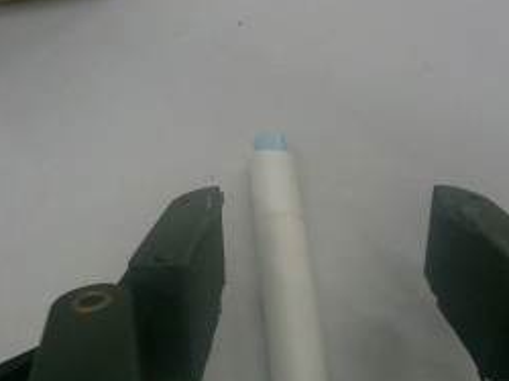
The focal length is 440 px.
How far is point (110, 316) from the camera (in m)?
0.07
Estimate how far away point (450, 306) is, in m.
0.09
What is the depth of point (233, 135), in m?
0.14
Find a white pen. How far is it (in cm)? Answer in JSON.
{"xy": [292, 306], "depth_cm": 10.9}
